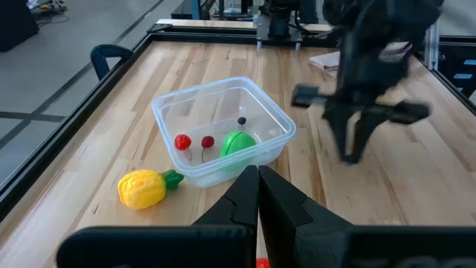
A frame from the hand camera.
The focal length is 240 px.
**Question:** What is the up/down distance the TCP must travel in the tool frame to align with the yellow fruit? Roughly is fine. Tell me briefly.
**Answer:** Moving 10 centimeters down aligns it.

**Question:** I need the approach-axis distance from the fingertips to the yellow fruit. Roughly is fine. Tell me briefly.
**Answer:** It's 15 centimeters.

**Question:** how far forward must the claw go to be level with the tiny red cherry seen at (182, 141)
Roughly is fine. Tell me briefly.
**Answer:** 25 centimeters in the pointing direction.

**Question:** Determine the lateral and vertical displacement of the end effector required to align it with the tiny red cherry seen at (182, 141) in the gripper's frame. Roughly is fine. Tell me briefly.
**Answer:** Go 10 centimeters to the left and 8 centimeters down.

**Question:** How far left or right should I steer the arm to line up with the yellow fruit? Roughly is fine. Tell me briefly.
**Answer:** For the yellow fruit: 13 centimeters to the left.

